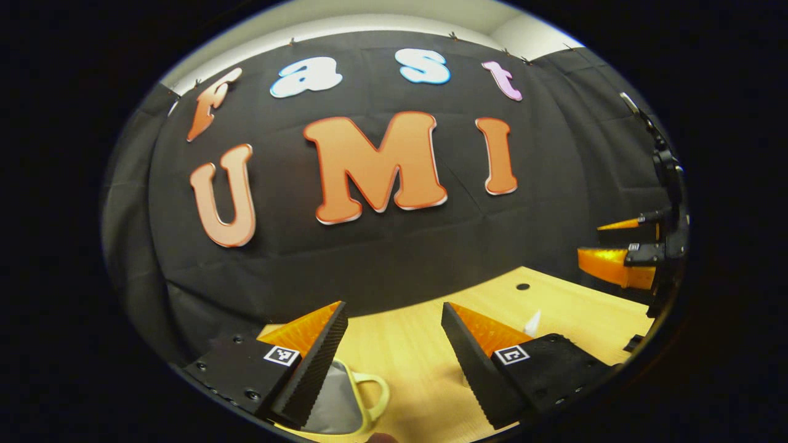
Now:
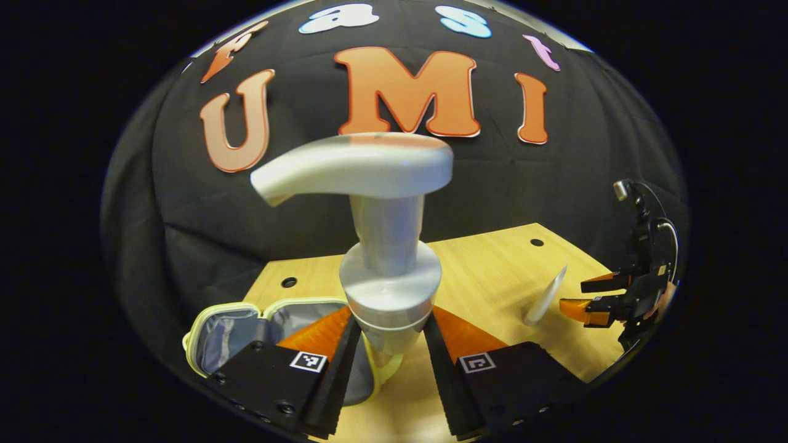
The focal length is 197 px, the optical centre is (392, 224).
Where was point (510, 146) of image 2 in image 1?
[480, 203]
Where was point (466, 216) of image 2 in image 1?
[448, 277]
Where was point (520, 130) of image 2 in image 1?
[487, 183]
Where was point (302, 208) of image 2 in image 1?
[291, 281]
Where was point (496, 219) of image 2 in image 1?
[480, 273]
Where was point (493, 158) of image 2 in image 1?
[465, 217]
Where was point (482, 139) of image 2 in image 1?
[450, 204]
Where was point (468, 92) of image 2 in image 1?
[430, 157]
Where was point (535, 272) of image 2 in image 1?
[523, 316]
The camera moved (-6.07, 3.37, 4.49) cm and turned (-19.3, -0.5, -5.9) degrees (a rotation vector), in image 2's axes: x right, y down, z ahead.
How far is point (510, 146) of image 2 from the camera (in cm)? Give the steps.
Same point in image 1: (480, 203)
Lens distortion: too large to triangulate
Depth by eye: about 51.3 cm
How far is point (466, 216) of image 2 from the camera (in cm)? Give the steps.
Same point in image 1: (448, 277)
Lens distortion: too large to triangulate
Depth by eye: about 63.1 cm
